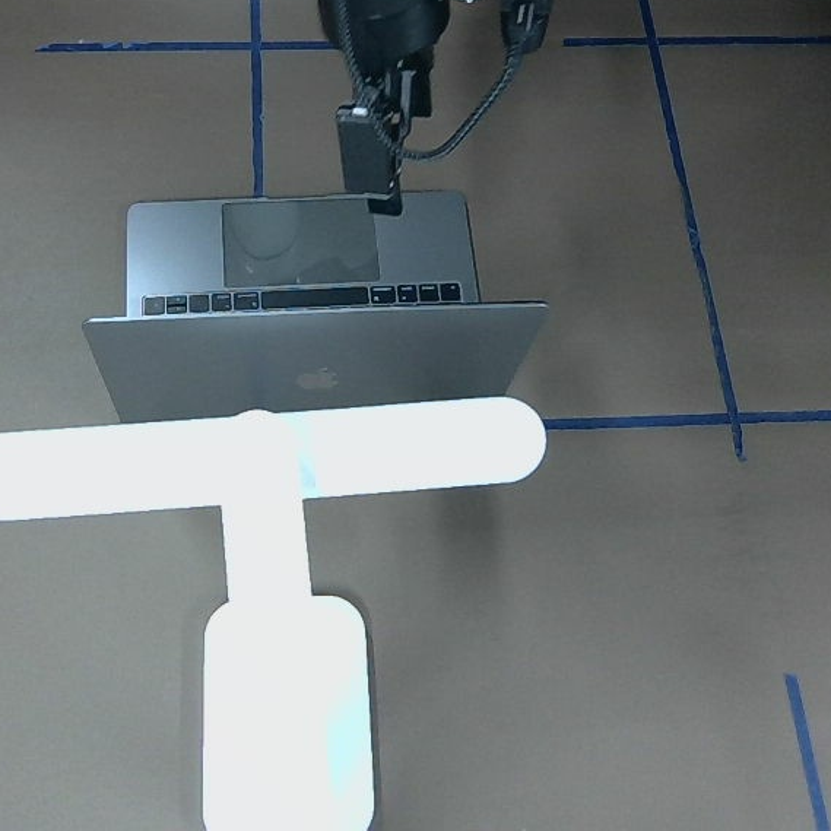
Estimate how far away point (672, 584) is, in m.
0.80
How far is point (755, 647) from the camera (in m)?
0.78
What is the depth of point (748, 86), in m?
1.01
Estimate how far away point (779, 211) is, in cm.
95.0
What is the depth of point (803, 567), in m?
0.81
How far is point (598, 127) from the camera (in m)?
0.97
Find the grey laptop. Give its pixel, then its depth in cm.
(254, 301), 87.5 cm
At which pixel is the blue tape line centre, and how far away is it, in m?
(257, 108), 0.965 m
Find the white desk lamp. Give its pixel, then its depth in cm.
(288, 719), 42.7 cm
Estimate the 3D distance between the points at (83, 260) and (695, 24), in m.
0.66
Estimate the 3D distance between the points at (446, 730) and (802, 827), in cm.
26.3
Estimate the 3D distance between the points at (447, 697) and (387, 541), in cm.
12.4
